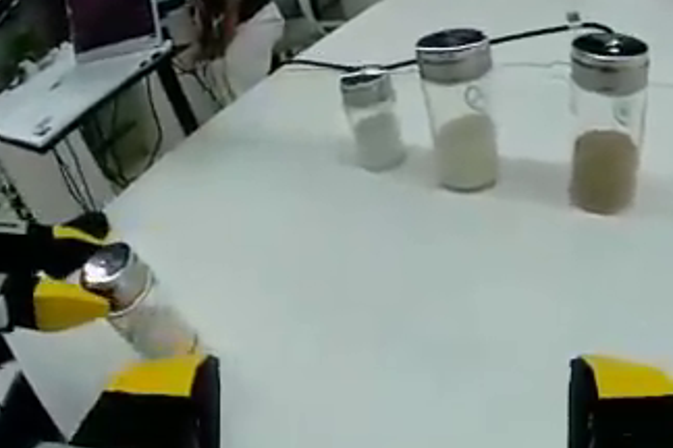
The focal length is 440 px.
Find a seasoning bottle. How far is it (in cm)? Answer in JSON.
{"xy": [451, 54], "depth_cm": 29.5}
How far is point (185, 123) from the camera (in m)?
0.81
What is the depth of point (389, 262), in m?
0.31
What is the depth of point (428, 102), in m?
0.33
